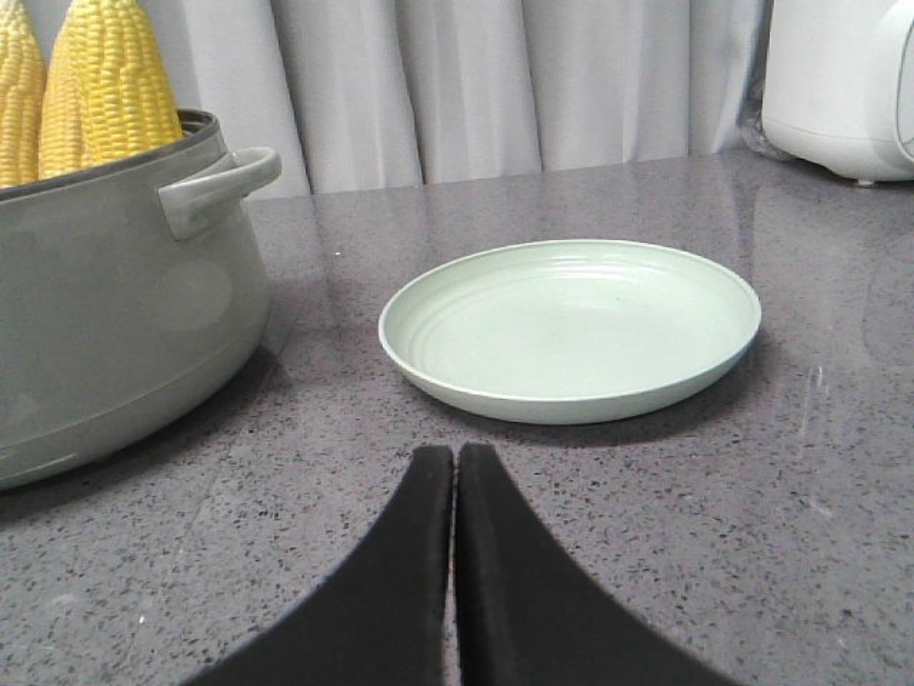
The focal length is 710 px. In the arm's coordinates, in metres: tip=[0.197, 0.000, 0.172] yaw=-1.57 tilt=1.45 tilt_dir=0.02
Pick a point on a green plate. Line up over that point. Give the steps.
Green plate: pixel (571, 326)
Spot straight below the gripper: below the picture
Gap right in the picture ≈ 0.053 m
Gap up in the picture ≈ 0.262 m
Picture right, in the arm's axes = (cos(yaw), sin(yaw)) = (cos(-1.57), sin(-1.57)) = (0.001, -1.000)
Picture up, in the arm's axes = (-sin(yaw), cos(yaw)) = (1.000, 0.001)
Move = gap right × picture right + gap up × picture up = 0.053 × (0.001, -1.000) + 0.262 × (1.000, 0.001) = (0.262, -0.053) m
Target = tip + move = (0.197, 0.000) + (0.262, -0.053) = (0.459, -0.053) m
Length of the move = √(0.262² + (-0.053)²) = 0.267 m
Lined up before the move (within 0.02 m)? 0.267 ≥ 0.02, so no
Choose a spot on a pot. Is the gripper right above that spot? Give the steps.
Pot: pixel (116, 329)
Spot straight below the gripper: below the picture
Gap right in the picture ≈ -0.150 m
Gap up in the picture ≈ 0.173 m
Picture right, in the arm's axes = (cos(yaw), sin(yaw)) = (cos(-1.57), sin(-1.57)) = (0.001, -1.000)
Picture up, in the arm's axes = (-sin(yaw), cos(yaw)) = (1.000, 0.001)
Move = gap right × picture right + gap up × picture up = -0.150 × (0.001, -1.000) + 0.173 × (1.000, 0.001) = (0.173, 0.150) m
Target = tip + move = (0.197, 0.000) + (0.173, 0.150) = (0.370, 0.150) m
Length of the move = √(0.173² + 0.150²) = 0.229 m
Lined up (within 0.02 m)? 0.229 ≥ 0.02, so no
